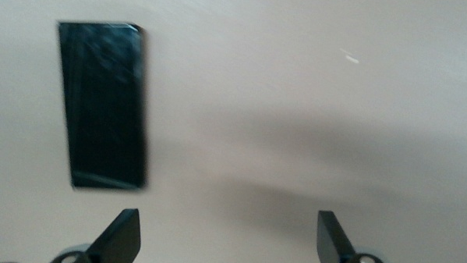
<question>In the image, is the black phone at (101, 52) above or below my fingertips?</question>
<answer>above</answer>
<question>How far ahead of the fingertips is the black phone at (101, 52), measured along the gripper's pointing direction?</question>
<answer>about 0.116 meters</answer>
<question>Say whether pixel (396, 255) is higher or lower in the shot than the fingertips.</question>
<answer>lower</answer>
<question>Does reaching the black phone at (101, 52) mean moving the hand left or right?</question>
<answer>left</answer>
